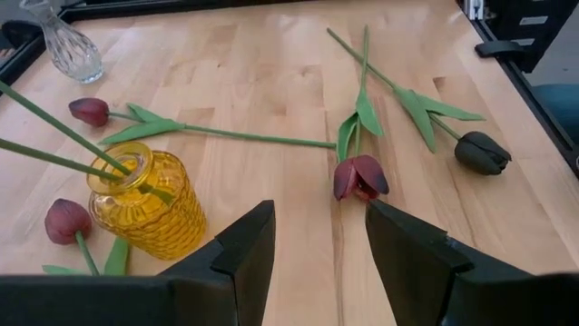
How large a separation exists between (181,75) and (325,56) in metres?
0.214

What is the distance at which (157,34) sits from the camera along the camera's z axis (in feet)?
1.719

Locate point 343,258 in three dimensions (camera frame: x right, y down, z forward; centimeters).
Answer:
(4.6, 8.0, 24.7)

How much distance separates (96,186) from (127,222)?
0.031m

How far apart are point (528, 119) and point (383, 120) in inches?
6.19

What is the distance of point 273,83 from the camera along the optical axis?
40.3cm

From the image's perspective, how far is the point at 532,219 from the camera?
0.251 m

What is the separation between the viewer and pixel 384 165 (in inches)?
11.83

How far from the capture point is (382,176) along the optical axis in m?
0.258

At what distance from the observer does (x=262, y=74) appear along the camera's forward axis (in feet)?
1.376

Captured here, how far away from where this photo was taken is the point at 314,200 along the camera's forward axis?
28.5 centimetres

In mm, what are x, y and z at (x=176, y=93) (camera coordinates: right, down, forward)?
(-157, -97, 411)

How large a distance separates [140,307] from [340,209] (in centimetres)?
25.1

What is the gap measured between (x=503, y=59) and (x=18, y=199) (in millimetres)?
613

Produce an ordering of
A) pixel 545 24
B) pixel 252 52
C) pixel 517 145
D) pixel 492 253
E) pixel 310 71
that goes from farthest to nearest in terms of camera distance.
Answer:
pixel 545 24
pixel 252 52
pixel 310 71
pixel 517 145
pixel 492 253

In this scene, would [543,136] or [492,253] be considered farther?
[543,136]

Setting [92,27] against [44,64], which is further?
[92,27]

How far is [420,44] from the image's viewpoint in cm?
42.8

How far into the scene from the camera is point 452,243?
69 millimetres

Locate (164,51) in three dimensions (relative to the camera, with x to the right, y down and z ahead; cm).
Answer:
(-20.5, -18.4, 48.4)

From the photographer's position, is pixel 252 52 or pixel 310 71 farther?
pixel 252 52

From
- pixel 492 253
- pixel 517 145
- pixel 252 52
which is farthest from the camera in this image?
pixel 252 52
